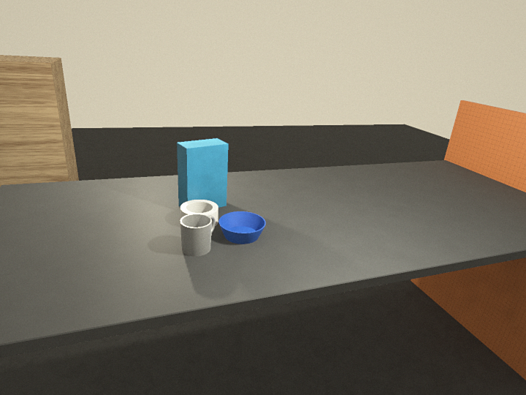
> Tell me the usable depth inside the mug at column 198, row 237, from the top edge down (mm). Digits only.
77
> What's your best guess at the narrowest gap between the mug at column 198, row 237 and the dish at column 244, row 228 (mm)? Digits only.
10
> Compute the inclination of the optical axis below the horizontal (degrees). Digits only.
23
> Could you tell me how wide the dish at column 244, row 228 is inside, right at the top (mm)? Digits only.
123
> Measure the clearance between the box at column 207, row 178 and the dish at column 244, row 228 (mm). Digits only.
121
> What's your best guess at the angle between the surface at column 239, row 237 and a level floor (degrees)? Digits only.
69
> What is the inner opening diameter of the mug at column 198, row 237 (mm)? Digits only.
70
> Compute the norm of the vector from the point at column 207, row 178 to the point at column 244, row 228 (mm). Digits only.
193
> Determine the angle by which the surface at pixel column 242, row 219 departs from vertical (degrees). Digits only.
22
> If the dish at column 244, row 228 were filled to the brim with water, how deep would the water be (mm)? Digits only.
39
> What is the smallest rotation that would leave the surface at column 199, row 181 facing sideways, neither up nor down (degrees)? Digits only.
0
